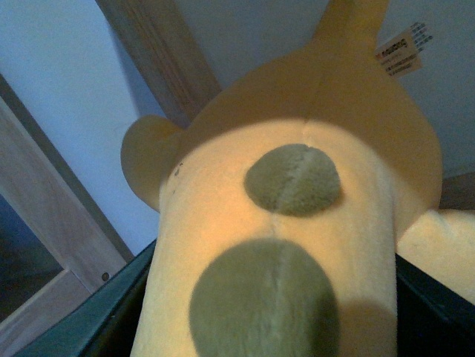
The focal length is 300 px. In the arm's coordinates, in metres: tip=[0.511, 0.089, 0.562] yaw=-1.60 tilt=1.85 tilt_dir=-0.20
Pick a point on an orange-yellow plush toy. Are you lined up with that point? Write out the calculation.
Orange-yellow plush toy: at (297, 187)
Going straight down, the gripper lands at: (260, 248)
Offset right in the picture: about 0.017 m
Offset up in the picture: about -0.033 m (measured parallel to the ground, though from here the point appears above the landing spot)
Picture right, in the arm's axes = (cos(yaw), sin(yaw)) = (cos(-1.60), sin(-1.60)) = (-0.029, -1.000)
Picture up, in the arm's axes = (-sin(yaw), cos(yaw)) = (1.000, -0.029)
Move = offset right * picture right + offset up * picture up = 0.017 * (-0.029, -1.000) + (-0.033) * (1.000, -0.029) = (-0.033, -0.016) m
New position = tip + move = (0.511, 0.089) + (-0.033, -0.016) = (0.478, 0.073) m
Length of the move = sqrt((-0.033)^2 + (-0.016)^2) = 0.037 m
Lined up (within 0.02 m)? 0.037 >= 0.02, so no
